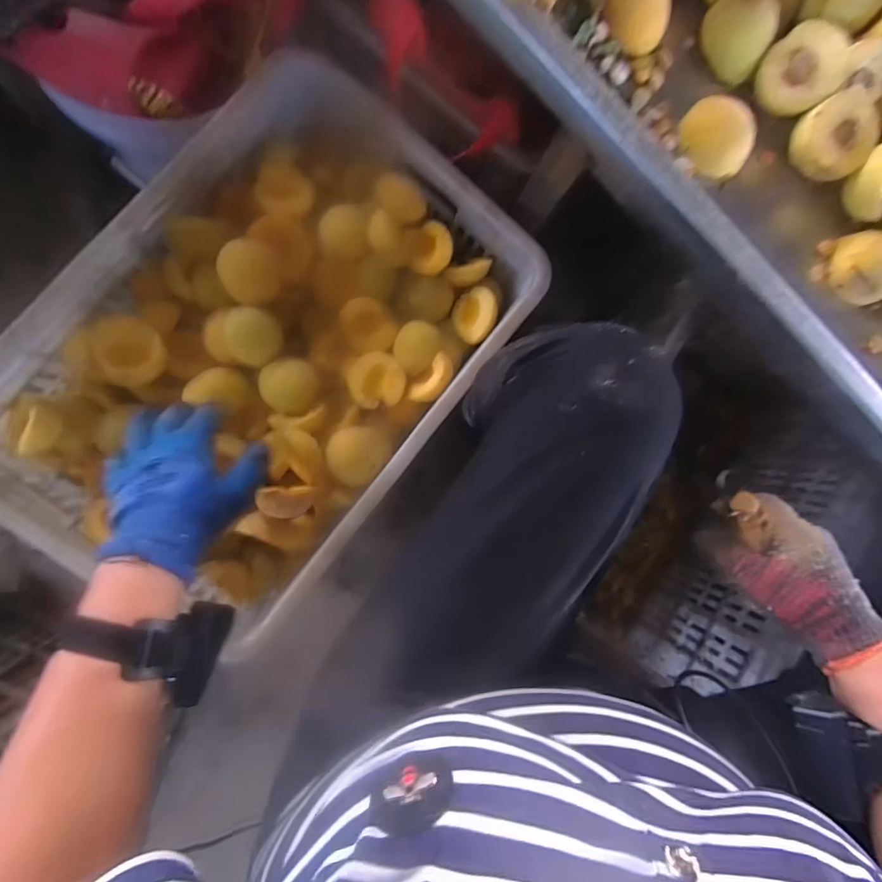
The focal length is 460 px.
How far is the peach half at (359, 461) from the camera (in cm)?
49.2
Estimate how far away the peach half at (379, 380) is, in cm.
51.1
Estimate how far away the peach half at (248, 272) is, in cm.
47.1
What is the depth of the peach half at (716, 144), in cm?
37.7
